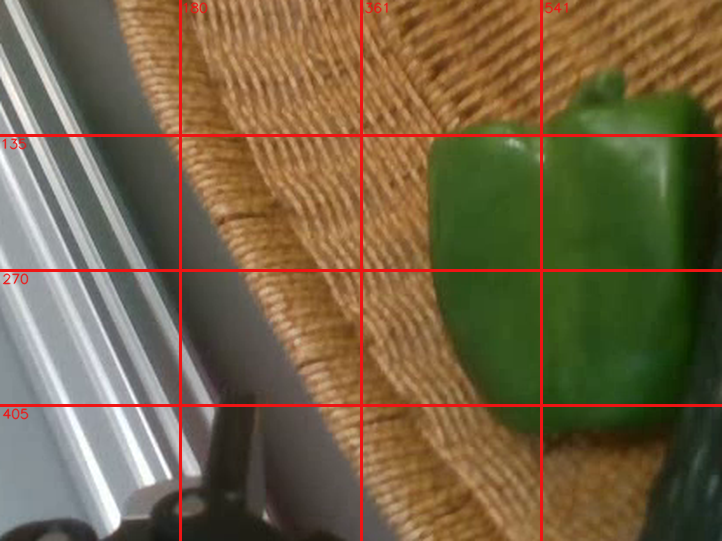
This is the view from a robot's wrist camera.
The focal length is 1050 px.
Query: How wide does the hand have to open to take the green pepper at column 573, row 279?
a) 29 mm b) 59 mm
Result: b
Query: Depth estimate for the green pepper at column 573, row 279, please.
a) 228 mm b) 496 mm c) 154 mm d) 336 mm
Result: a
